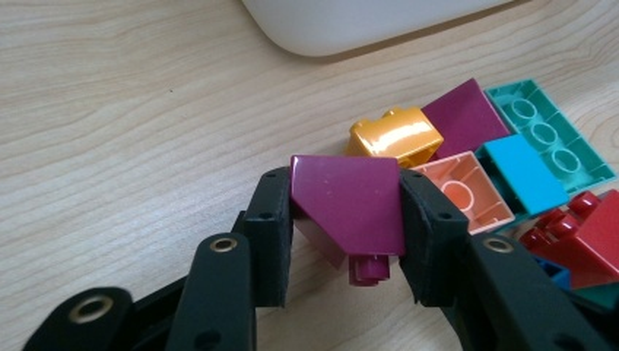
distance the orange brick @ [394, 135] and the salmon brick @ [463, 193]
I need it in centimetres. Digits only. 3.7
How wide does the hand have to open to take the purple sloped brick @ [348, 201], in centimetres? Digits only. 3.1
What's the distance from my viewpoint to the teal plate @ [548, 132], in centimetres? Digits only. 15.7
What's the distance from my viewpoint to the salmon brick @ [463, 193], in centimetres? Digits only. 12.6
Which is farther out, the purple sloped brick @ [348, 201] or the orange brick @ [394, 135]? orange brick
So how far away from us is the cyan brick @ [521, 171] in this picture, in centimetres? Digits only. 11.9
